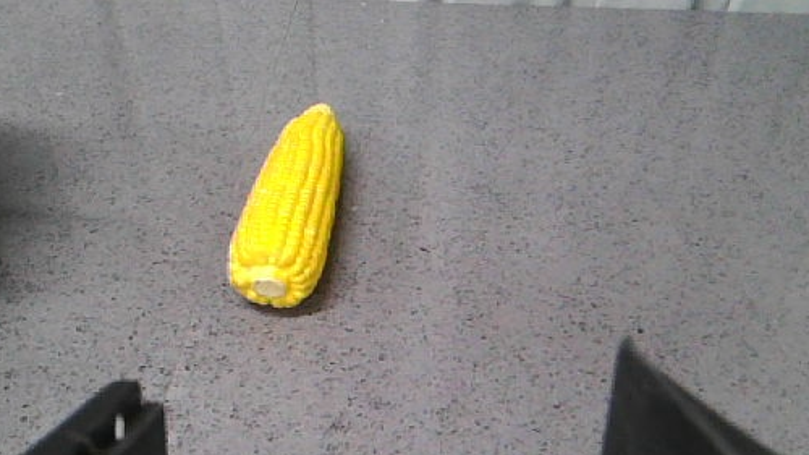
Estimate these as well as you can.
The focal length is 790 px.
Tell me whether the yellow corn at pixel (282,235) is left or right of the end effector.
With the gripper as reference, the yellow corn at pixel (282,235) sits to the left.
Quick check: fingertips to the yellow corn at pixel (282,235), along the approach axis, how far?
Projected onto the approach axis, the distance from the fingertips to the yellow corn at pixel (282,235) comes to 27.9 centimeters.
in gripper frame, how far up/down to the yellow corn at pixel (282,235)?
The up/down move of the end effector in its own frame that lines it up with the yellow corn at pixel (282,235) is 8.3 centimeters down.
